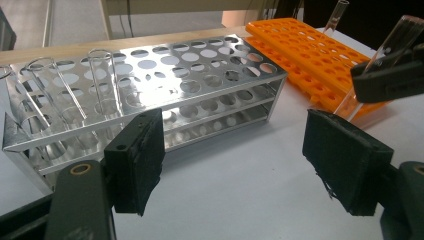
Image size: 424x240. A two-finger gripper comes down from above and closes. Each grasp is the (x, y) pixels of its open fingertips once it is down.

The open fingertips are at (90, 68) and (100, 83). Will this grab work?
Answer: No

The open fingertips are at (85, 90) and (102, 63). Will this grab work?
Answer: No

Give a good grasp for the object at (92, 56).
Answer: [[78, 79], [111, 74]]

